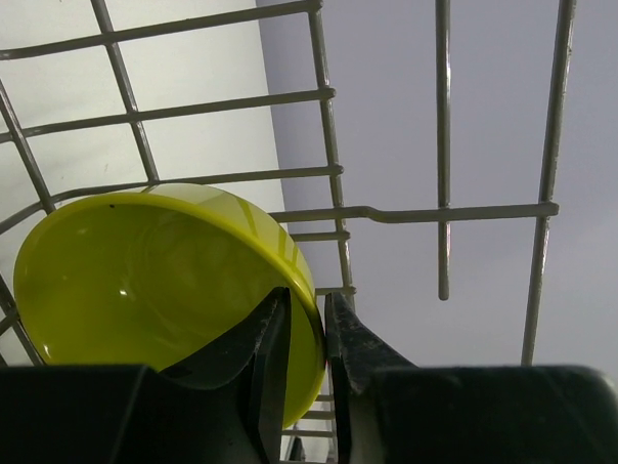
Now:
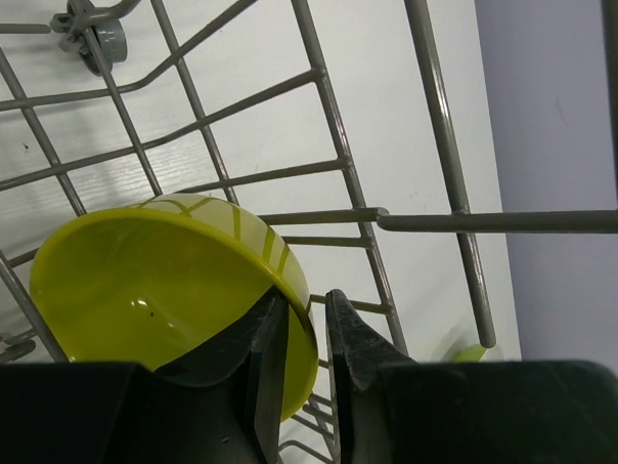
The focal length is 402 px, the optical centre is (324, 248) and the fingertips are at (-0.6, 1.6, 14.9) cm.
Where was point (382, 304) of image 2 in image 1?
[343, 287]
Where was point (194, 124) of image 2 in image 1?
[125, 116]
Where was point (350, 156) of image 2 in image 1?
[337, 164]
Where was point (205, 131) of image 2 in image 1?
[135, 126]
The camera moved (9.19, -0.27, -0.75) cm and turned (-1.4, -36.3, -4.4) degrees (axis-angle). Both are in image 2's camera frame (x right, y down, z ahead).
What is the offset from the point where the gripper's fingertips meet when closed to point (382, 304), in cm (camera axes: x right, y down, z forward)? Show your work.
In image 1: (343, 287)
Lens distortion: small
Corrected for the turn = (343, 287) rotated by (1.4, 36.3, 4.4) degrees = (645, 300)
Parallax in x = 645 - 382 = 263 px
Pixels from centre = 645 - 324 = 321 px
Depth = (focal length × move right - pixels from centre × move ahead) / parallax = (402 × 9.19 - 321 × (-0.75)) / 263 = (3694.38 - (-240.75)) / 263 = 3935.13 / 263 = 15.0 cm
Right of the camera = (x - centre x) × depth / focal length = (382 - 324) × 15.0 / 402 = 2.2 cm
Down from the camera = (y - centre y) × depth / focal length = (304 - 248) × 15.0 / 402 = 2.1 cm
From the fingertips = (right, down, depth) - fingertips = (2.2, 2.1, 15.0) - (-0.6, 1.6, 14.9) = (2.8, 0.5, 0.1) cm
Would closing now pinch that exact spot? maybe
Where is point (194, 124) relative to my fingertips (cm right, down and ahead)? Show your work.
In image 1: (125, 116)
Lens distortion: small
Corrected for the turn = (125, 116) rotated by (1.4, 36.3, 4.4) degrees = (404, 112)
Parallax in x = 404 - 194 = 210 px
Pixels from centre = 404 - 324 = 80 px
Depth = (focal length × move right - pixels from centre × move ahead) / parallax = (402 × 9.19 - 80 × (-0.75)) / 210 = (3694.38 - (-60)) / 210 = 3754.38 / 210 = 17.9 cm
Right of the camera = (x - centre x) × depth / focal length = (194 - 324) × 17.9 / 402 = -5.8 cm
Down from the camera = (y - centre y) × depth / focal length = (124 - 248) × 17.9 / 402 = -5.5 cm
From the fingertips = (right, down, depth) - fingertips = (-5.8, -5.5, 17.9) - (-0.6, 1.6, 14.9) = (-5.2, -7.1, 3.0) cm
Would closing now pinch that exact spot? no
